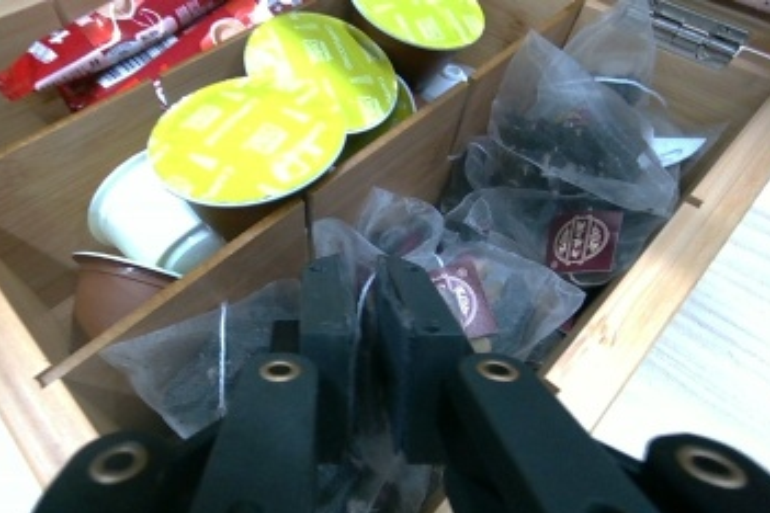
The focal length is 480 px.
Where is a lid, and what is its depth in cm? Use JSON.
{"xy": [306, 47], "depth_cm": 16.0}
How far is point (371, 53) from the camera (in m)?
0.167
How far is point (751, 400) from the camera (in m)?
0.168
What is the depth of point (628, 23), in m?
0.153
